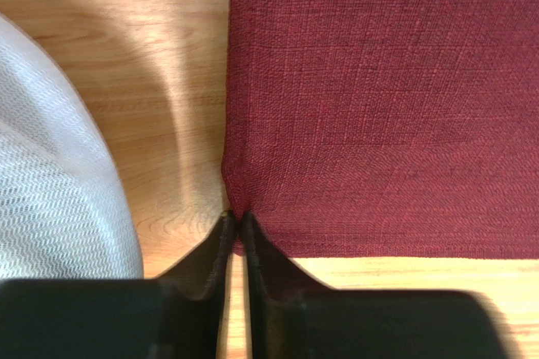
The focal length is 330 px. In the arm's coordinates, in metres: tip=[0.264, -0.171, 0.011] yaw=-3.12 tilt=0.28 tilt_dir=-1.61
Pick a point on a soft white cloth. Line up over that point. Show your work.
Soft white cloth: pixel (20, 214)
Where the gripper would land: (238, 213)
Gap right in the picture ≈ -0.054 m
Gap up in the picture ≈ 0.046 m
Picture right, in the arm's axes = (cos(yaw), sin(yaw)) = (cos(-3.12), sin(-3.12)) = (-1.000, -0.022)
Picture up, in the arm's axes = (-sin(yaw), cos(yaw)) = (0.022, -1.000)
Move = gap right * picture right + gap up * picture up = -0.054 * (-1.000, -0.022) + 0.046 * (0.022, -1.000) = (0.055, -0.045) m
Target = tip + move = (0.264, -0.171) + (0.055, -0.045) = (0.319, -0.216) m
Distance to move = sqrt(0.055^2 + (-0.045)^2) = 0.071 m
Already lined up (within 0.02 m)? 0.071 >= 0.02, so no
